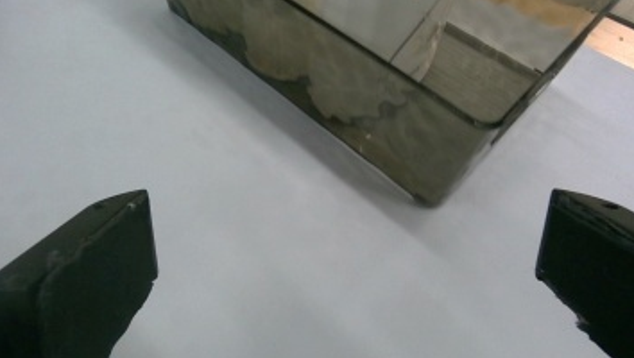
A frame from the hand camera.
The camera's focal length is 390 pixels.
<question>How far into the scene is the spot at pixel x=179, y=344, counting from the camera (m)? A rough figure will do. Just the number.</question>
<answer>0.18</answer>
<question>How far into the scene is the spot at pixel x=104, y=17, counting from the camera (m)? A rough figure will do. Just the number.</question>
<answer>0.30</answer>
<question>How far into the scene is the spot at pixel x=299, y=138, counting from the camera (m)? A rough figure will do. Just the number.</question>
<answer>0.24</answer>
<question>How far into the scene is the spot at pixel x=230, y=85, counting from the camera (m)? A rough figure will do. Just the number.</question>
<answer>0.27</answer>
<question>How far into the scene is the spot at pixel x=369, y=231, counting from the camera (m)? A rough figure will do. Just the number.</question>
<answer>0.21</answer>
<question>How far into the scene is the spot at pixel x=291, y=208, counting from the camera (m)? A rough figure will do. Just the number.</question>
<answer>0.22</answer>
